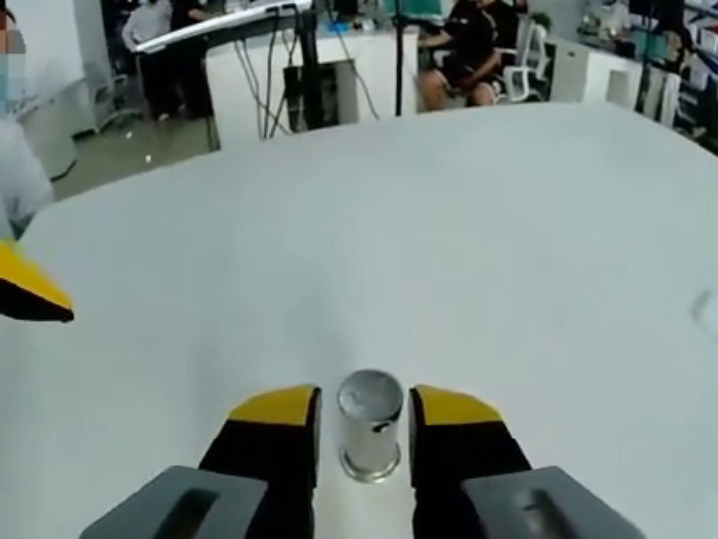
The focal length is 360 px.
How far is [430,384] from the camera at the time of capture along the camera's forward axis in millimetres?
172

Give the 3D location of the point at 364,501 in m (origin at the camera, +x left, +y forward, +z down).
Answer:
(-0.003, 0.128, 0.099)

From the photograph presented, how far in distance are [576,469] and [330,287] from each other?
0.180 m

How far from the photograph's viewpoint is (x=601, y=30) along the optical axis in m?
2.734

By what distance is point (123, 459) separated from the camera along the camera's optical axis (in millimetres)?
131

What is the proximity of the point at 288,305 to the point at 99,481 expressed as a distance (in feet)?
0.514

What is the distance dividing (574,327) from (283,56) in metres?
1.844

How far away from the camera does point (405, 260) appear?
0.801ft

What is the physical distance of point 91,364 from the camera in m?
0.172

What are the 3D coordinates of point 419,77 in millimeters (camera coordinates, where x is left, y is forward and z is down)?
(-378, 1911, -1153)

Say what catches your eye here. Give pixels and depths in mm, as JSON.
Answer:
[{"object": "bare upright pin", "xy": [370, 427], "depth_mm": 96}]

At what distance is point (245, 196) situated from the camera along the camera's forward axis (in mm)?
317

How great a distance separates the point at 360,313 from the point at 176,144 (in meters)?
2.915

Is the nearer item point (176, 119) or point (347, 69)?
point (347, 69)

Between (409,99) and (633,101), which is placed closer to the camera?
(409,99)

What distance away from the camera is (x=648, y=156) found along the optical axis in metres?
0.399

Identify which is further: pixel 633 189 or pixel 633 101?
pixel 633 101

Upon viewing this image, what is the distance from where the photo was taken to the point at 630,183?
1.076ft
